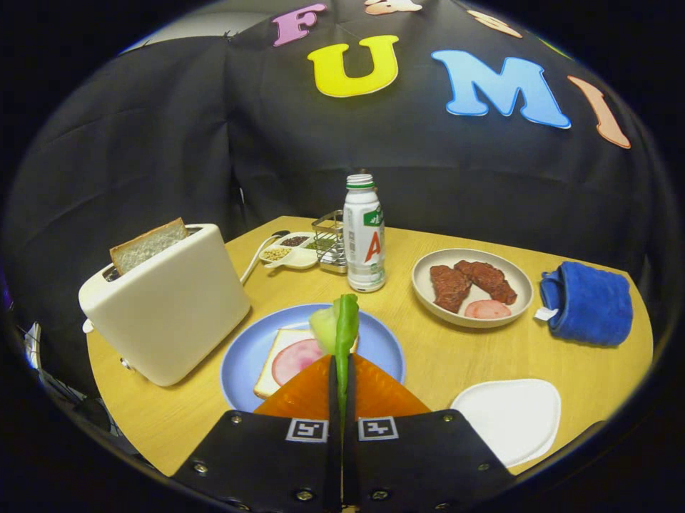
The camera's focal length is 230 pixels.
Camera-to-toaster located at <169, 313> range? Answer in centimetres. Just the number. 19.4
What is the true 3D distance from the blue plate located at <241, 363> to the toaster located at <169, 313>? Answer in centimetres. Just the number. 10.7
Is it the spot at <260, 118> or the blue plate located at <241, 363> that's farther from the camera? spot at <260, 118>
What's the range from the camera to the bread located at <265, 382>? Answer in centimetres. Just the number. 18.8
By what amount is the spot at <291, 172> deeper than the spot at <302, 351>? Answer in centimetres. Just the number. 49.4
